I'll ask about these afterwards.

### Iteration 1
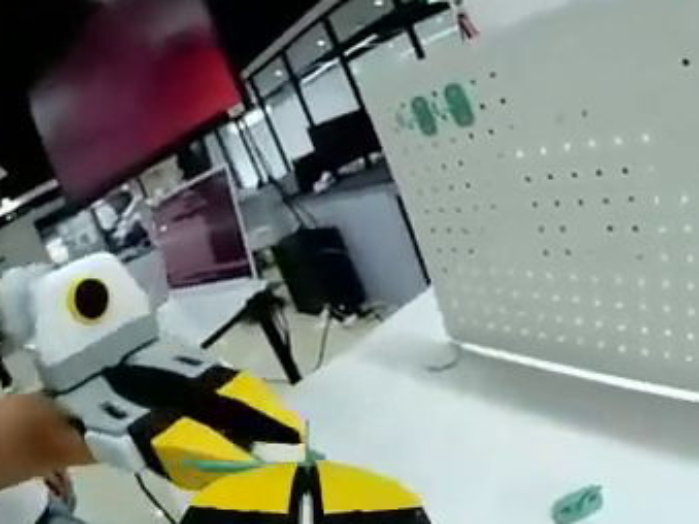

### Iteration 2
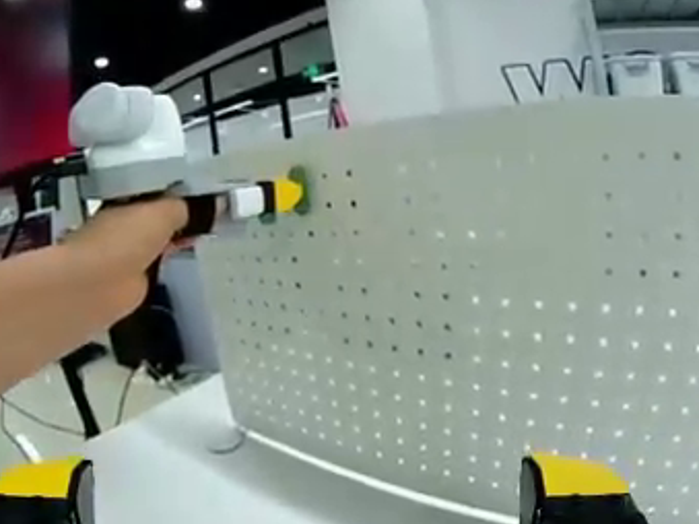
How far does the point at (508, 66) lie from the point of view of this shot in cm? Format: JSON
{"value_cm": 239.2}
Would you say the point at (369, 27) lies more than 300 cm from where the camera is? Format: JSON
{"value": false}
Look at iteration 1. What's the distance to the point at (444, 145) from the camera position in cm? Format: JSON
{"value_cm": 45.1}
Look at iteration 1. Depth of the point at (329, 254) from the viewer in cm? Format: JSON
{"value_cm": 269.5}
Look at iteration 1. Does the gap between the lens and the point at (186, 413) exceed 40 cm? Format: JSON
{"value": false}
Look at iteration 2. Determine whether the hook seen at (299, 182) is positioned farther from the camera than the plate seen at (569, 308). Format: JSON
{"value": true}
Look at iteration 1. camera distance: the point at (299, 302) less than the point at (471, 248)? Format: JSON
{"value": false}
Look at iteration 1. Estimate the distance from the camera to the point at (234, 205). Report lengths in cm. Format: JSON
{"value_cm": 80.5}
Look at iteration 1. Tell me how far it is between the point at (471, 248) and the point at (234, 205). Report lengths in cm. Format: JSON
{"value_cm": 48.4}
